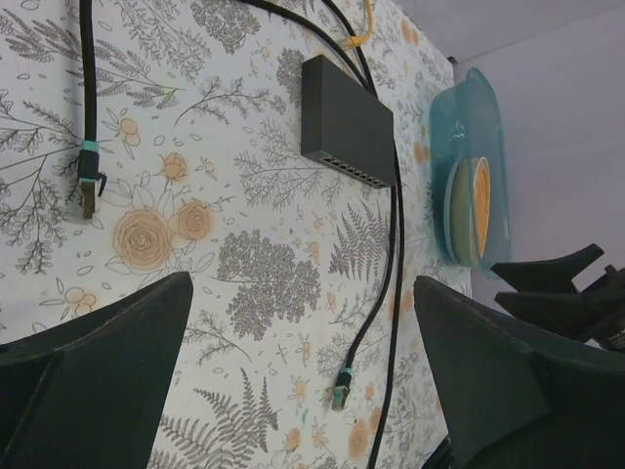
A straight line from the switch at <347, 122> to the point at <602, 120> would be sixty-one centimetres long.
A straight line from the point at <57, 106> to the teal tray at <469, 127> would be fifty-seven centimetres long.
A straight line from the point at <54, 207> to the point at <62, 337> would be fifteen centimetres long.
A straight line from the point at <564, 166> to the point at <403, 242> would be forty-five centimetres long.
Measured from the camera, the switch at <347, 122> is forty centimetres away.
The z-distance from the camera to the teal tray at <469, 127> is sixty centimetres.
The point at <602, 120> is at a depth of seventy-one centimetres.
In this image, the depth of the point at <54, 207> is roughly twenty centimetres.
